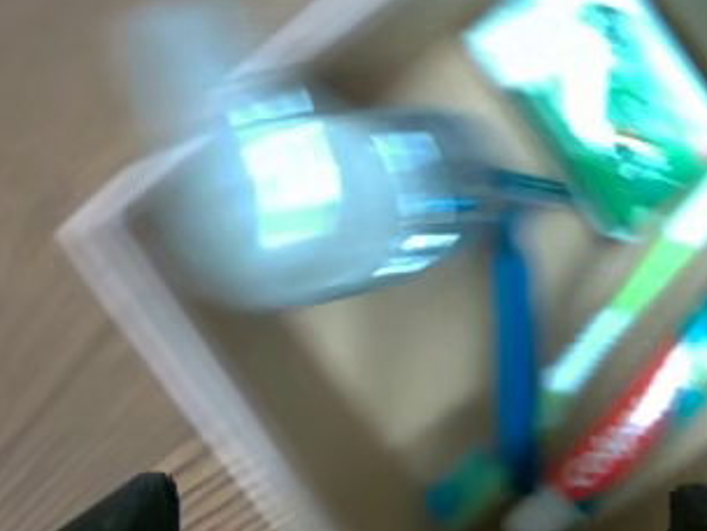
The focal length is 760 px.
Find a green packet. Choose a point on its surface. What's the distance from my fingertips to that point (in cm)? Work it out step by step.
Where the fingertips would meet: pixel (420, 509), depth ≈ 9.5 cm
Green packet: pixel (573, 45), depth ≈ 25.9 cm
Forward = object depth - fingertip depth = 25.9 - 9.5 = 16.4 cm
Right of the fingertips ≈ 5.1 cm
Down from the fingertips ≈ -10.1 cm
Straight-line distance = √(forward² + right² + down²) = √(16.4² + 5.1² + (-10.1)²) = 19.9 cm
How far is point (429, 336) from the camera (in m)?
0.297
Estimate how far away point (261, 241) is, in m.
0.152
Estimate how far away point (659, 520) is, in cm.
26.7
